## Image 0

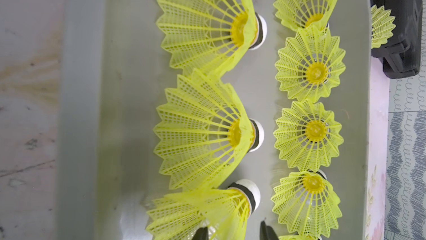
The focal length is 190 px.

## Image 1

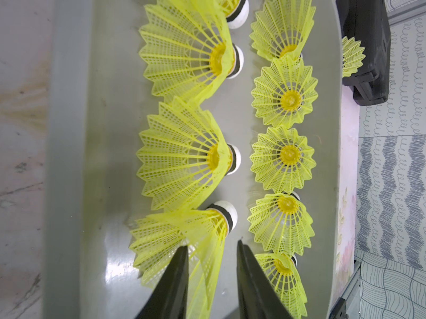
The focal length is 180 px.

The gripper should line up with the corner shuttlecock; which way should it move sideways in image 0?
Right.
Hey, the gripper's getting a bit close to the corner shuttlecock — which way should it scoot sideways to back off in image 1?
Left.
